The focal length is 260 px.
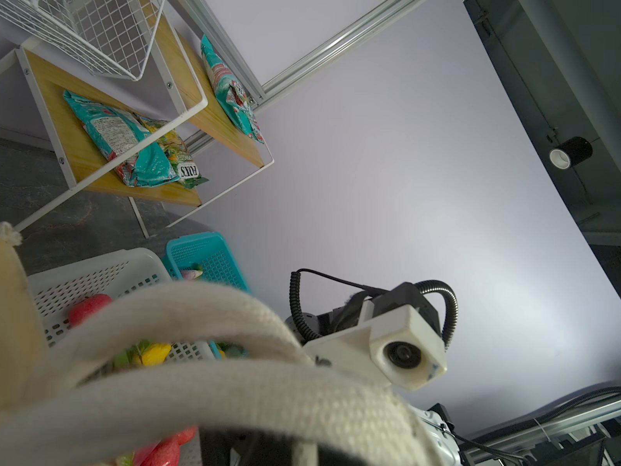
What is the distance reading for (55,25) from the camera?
21.7cm

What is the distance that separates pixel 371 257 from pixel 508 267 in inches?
13.17

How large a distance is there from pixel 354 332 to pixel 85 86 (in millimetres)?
542

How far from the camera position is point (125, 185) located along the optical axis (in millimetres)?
397

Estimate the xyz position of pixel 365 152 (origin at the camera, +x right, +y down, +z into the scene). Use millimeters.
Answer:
(150, -209, 730)

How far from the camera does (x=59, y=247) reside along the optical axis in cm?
42.0

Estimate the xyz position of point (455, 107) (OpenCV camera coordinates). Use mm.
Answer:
(374, -307, 698)

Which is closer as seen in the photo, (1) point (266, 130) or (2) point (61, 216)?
(2) point (61, 216)

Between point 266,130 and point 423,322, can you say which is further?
point 266,130

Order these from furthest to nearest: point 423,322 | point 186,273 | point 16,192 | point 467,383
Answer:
point 467,383 → point 186,273 → point 16,192 → point 423,322

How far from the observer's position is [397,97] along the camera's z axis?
0.716 m

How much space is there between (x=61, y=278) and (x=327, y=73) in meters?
0.731

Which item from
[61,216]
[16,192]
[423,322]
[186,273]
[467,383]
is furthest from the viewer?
[467,383]

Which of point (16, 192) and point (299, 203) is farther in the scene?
point (299, 203)

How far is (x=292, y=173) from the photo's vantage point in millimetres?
757

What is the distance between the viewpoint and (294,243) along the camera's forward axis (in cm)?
75.9

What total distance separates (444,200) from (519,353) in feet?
1.312

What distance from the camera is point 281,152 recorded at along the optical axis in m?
0.760

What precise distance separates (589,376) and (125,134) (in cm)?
109.1

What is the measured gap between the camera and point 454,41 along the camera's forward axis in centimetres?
69.4

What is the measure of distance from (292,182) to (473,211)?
0.484 metres

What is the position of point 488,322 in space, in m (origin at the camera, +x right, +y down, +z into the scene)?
(0.453, 0.214, 0.695)

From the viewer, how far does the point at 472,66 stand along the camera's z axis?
69.0cm
